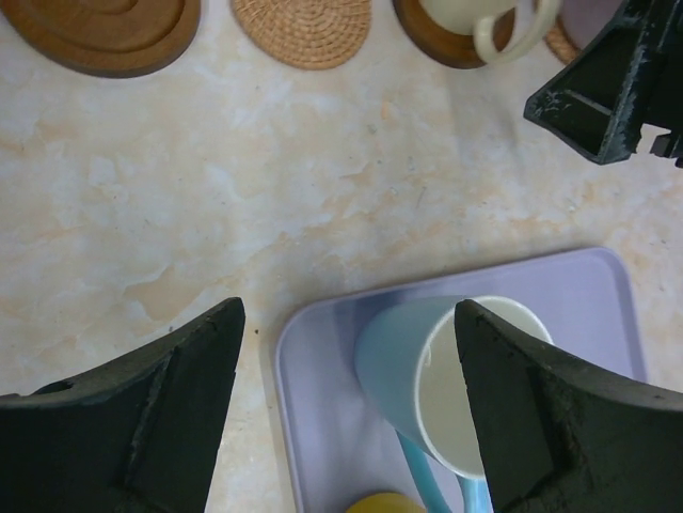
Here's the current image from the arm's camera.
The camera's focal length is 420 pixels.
**Question:** Say the depth of the surface at x=612, y=123.
**Answer:** 19.2 cm

**Question:** Please compute the straight-line distance between the surface at x=666, y=83 and the surface at x=310, y=99.
**Answer:** 19.7 cm

**Question:** What's the distance from my viewpoint to the surface at x=285, y=114?
**Answer:** 27.7 cm

**Question:** How far away from the viewer does the surface at x=666, y=83 sit?
**Answer:** 18.3 cm

**Question:** Does the surface at x=6, y=238 lie beyond 40 cm of the camera? Yes or no?
**Answer:** no

